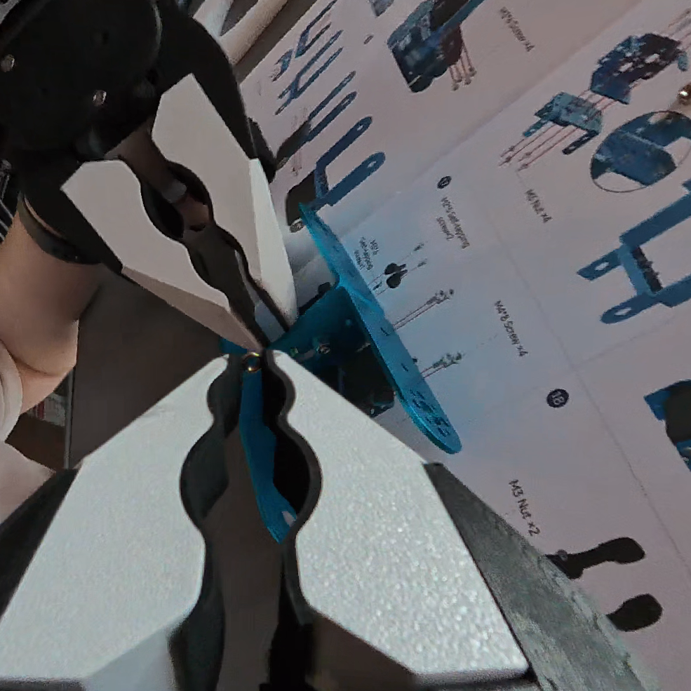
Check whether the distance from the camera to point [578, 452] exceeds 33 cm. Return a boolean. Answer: false
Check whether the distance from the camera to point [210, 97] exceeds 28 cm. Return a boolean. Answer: false
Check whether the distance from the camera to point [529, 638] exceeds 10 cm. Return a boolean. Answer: false
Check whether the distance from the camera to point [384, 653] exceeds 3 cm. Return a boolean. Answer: true
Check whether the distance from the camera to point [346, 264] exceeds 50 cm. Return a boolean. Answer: false
